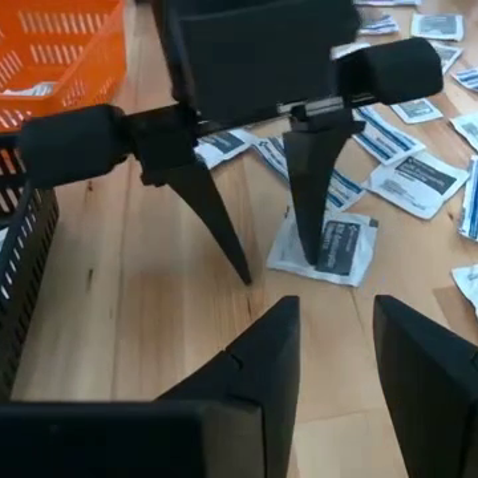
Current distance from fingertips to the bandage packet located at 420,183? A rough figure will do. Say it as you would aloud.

Twenty centimetres

